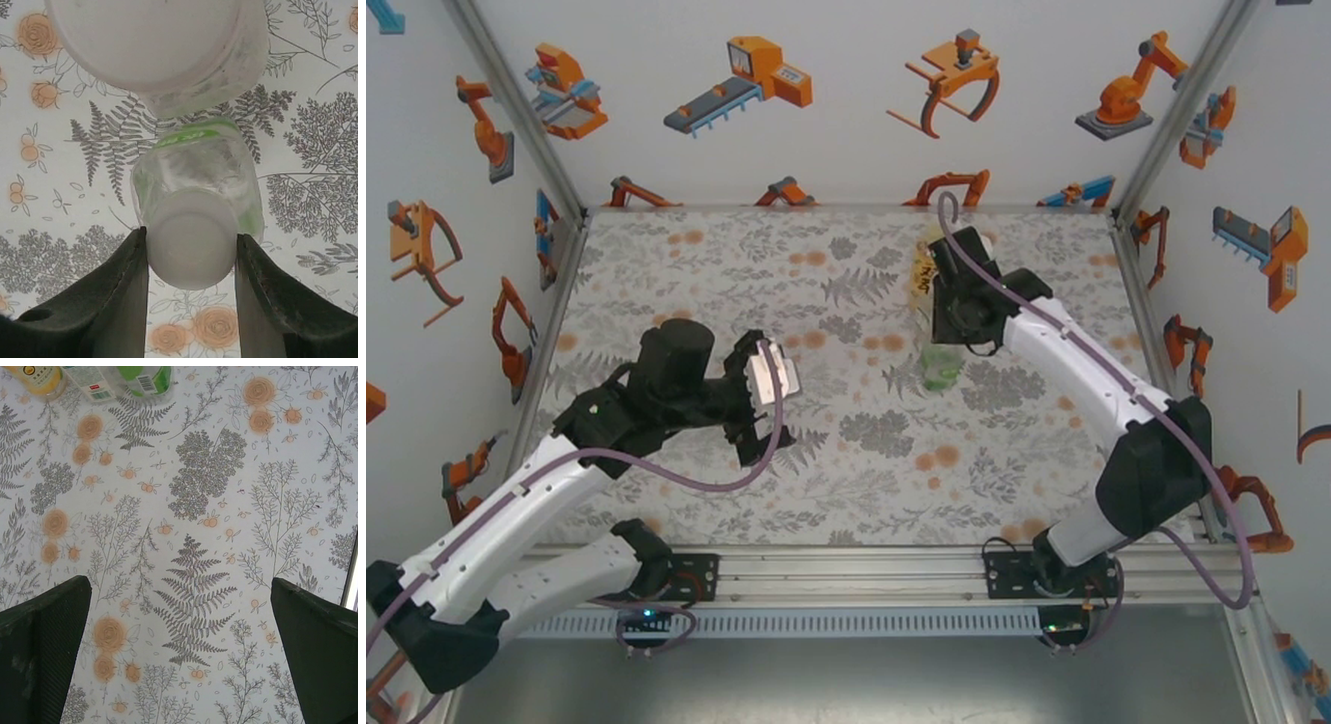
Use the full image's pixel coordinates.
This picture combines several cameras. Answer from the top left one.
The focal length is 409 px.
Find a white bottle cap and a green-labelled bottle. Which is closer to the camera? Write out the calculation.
White bottle cap: at (190, 257), depth ~ 14.3 cm
Green-labelled bottle: at (198, 178), depth ~ 17.9 cm
Comparison: 14.3 < 17.9
Closer to the camera: white bottle cap
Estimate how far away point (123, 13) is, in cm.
7.8
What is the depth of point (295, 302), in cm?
8.3
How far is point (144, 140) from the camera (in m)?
0.291
